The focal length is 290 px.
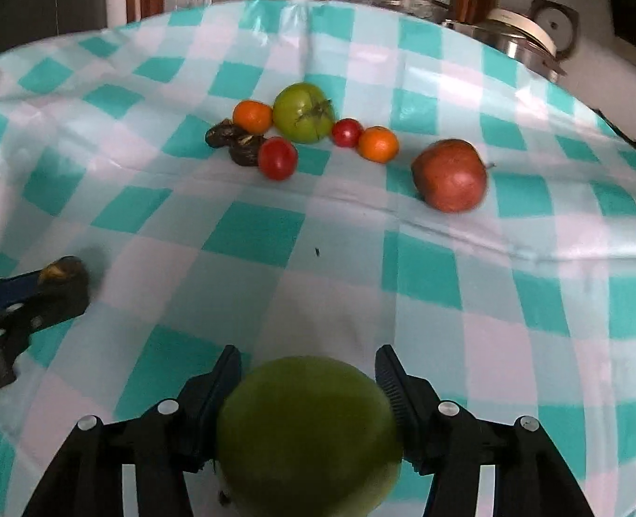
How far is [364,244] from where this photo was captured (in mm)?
193

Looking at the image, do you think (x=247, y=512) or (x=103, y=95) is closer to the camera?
(x=247, y=512)

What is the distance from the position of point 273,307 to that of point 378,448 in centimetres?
9.8

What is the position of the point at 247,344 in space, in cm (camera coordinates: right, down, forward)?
(-3.5, 4.2, 13.5)

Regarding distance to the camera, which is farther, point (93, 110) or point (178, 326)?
point (93, 110)

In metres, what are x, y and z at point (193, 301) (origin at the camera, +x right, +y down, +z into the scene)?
(-0.069, 0.023, 0.148)

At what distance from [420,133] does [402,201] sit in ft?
0.40

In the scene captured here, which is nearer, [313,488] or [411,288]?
[313,488]

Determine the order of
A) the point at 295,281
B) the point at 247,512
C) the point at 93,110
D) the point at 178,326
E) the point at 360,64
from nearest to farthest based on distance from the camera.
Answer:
1. the point at 247,512
2. the point at 178,326
3. the point at 295,281
4. the point at 93,110
5. the point at 360,64

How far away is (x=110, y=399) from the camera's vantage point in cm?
10.2

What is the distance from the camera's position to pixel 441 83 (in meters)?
0.28

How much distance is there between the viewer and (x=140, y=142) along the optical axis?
9.30 inches

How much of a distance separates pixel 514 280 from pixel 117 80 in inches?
17.74

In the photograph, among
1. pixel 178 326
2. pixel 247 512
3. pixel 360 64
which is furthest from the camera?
pixel 360 64

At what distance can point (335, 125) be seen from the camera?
0.28 metres

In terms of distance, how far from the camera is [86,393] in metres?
0.10

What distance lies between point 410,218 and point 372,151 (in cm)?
9.1

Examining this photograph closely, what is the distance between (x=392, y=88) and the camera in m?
0.29

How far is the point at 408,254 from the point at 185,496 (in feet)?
0.60

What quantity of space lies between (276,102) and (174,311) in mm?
223

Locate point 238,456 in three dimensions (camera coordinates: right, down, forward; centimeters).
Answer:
(-2.1, 5.3, 6.2)

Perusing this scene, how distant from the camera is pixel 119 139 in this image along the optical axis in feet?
0.72

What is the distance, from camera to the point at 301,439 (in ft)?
0.21
